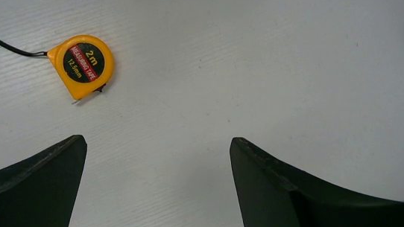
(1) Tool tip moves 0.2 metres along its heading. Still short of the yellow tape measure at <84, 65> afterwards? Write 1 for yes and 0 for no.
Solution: 0
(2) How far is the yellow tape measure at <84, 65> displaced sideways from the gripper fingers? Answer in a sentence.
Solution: Relative to the jaws, the side-to-side position of the yellow tape measure at <84, 65> is 0.077 metres to the left.
